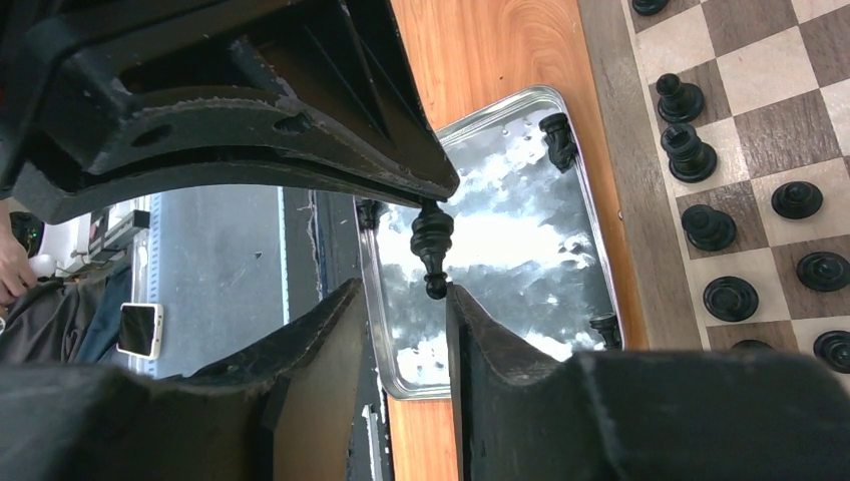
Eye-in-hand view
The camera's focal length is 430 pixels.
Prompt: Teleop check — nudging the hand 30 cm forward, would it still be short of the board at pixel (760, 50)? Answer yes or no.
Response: no

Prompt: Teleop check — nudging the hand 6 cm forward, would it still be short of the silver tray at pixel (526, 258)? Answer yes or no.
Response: yes

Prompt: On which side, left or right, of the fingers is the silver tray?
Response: right

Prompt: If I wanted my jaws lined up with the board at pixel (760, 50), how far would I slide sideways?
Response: right: 15.8 cm

